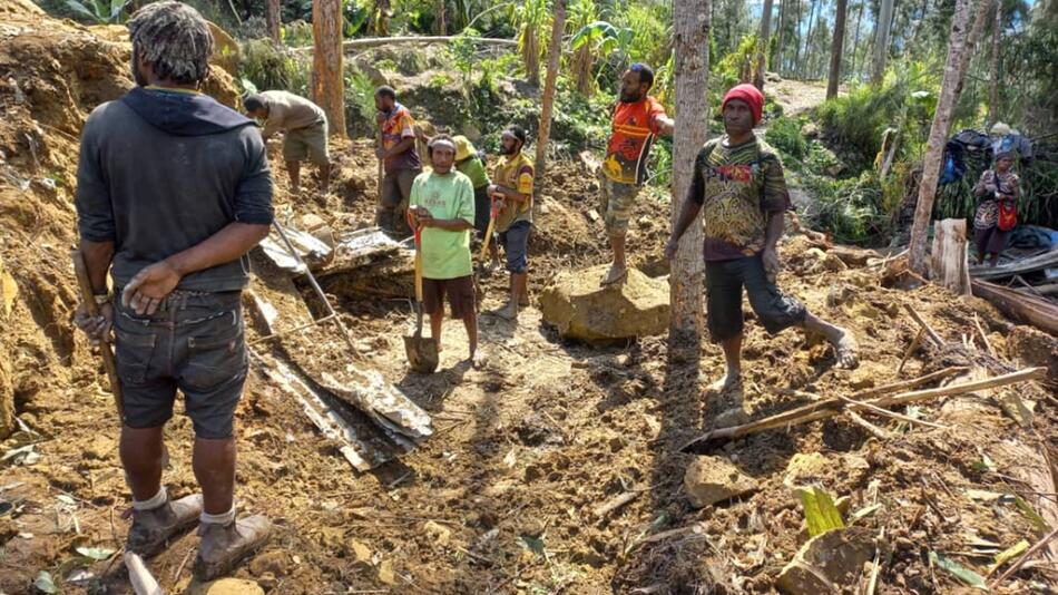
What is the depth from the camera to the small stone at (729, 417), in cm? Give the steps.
Edge pixels: (713, 422), (749, 414)
Real span across the line of sight ≈ 21.0 cm
Span in the image = √((749 − 713)² + (422 − 414)²) = 37 px
Focal length ≈ 720 px
Depth = focal length × real span ÷ span in the image = 720 × 21.0 ÷ 37 = 408.6 cm
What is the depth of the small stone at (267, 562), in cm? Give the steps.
Edge pixels: (250, 562), (291, 563)
Real span across the line of sight ≈ 16.2 cm
Span in the image = √((291 − 250)² + (563 − 562)²) = 41 px
Depth = focal length × real span ÷ span in the image = 720 × 16.2 ÷ 41 = 284.5 cm
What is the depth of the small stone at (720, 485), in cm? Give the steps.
Edge pixels: (683, 483), (758, 483)
Real span across the line of sight ≈ 37.1 cm
Span in the image = 758 − 683 = 75 px
Depth = focal length × real span ÷ span in the image = 720 × 37.1 ÷ 75 = 356.2 cm
